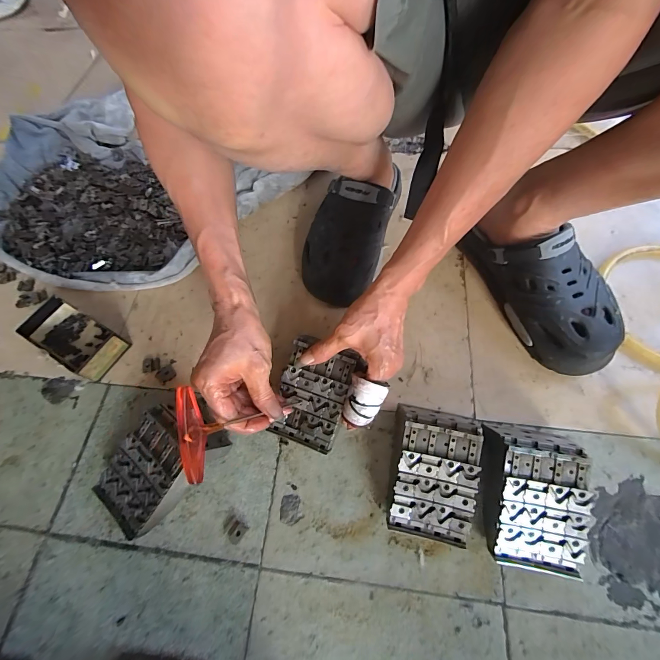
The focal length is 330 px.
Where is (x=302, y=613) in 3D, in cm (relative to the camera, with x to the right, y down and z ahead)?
(-2.8, 28.8, 33.8)

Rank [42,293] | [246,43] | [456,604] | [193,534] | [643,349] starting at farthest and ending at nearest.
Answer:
[42,293], [643,349], [193,534], [456,604], [246,43]

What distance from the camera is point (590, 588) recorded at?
333 millimetres

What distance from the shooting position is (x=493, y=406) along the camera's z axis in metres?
0.41

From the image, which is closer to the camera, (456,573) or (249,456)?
(456,573)

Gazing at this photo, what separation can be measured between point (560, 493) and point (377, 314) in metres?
0.25

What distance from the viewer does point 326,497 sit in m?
0.38

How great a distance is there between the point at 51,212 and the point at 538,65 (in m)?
0.76

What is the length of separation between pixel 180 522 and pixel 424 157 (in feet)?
1.67

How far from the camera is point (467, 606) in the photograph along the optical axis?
1.091ft

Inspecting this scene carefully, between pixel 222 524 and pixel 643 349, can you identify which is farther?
pixel 643 349

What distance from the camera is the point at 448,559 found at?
1.141 ft

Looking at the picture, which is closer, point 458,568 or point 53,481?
point 458,568

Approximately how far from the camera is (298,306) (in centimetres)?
49.7

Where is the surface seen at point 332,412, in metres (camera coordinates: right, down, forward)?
(0.003, 0.095, 0.381)

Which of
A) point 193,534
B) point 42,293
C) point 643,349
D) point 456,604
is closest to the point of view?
point 456,604

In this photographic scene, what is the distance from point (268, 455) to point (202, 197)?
0.991 ft

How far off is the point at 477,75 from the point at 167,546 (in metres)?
0.61

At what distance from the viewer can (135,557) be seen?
1.212ft

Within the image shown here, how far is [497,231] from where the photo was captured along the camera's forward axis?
433 mm

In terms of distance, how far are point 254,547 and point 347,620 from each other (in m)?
0.12

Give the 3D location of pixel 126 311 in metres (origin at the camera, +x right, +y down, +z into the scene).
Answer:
(-0.312, -0.028, 0.509)

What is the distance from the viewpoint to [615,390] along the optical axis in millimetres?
413
